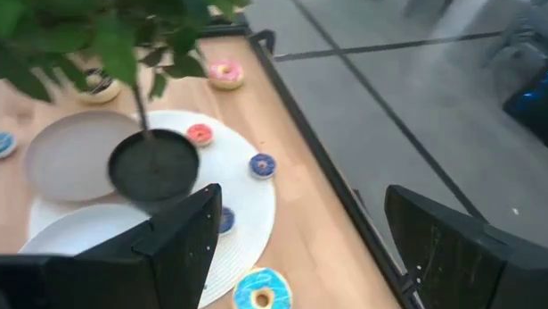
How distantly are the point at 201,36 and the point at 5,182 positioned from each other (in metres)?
0.545

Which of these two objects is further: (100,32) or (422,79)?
(422,79)

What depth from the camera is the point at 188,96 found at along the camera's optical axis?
61.9cm

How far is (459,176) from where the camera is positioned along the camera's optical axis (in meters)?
1.978

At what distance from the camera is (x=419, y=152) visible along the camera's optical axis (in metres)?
2.065

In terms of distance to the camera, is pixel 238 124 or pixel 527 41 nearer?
pixel 238 124

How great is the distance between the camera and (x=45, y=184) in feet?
1.439

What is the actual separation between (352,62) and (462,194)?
55.77 inches

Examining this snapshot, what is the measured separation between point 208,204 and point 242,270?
14.30 inches

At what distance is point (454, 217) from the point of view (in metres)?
0.076

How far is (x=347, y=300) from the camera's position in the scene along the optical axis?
43.2cm

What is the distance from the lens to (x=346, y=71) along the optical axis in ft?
8.290

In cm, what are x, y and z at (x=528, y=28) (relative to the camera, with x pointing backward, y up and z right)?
(-270.1, 118.6, 240.1)

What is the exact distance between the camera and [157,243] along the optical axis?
67 mm

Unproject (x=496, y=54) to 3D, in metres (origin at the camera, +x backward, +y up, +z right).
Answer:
(-3.113, 1.081, 2.426)

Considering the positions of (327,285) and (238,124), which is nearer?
(327,285)

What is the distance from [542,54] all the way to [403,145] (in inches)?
78.73

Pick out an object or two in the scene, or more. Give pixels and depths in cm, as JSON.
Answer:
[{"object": "large blue donut", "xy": [259, 297], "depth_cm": 39.0}, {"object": "pot", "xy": [154, 174], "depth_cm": 39.8}]
